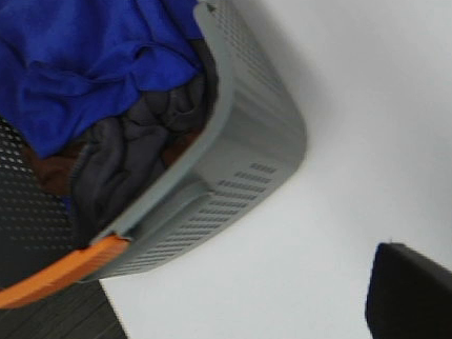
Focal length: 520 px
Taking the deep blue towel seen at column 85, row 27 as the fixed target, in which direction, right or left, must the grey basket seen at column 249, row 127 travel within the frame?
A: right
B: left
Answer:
B
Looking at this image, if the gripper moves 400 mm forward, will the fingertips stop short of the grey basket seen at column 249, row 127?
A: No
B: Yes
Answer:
A
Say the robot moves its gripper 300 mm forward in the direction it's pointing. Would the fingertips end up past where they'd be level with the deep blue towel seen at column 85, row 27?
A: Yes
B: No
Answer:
B
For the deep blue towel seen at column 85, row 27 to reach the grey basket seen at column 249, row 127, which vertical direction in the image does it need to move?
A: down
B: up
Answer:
A
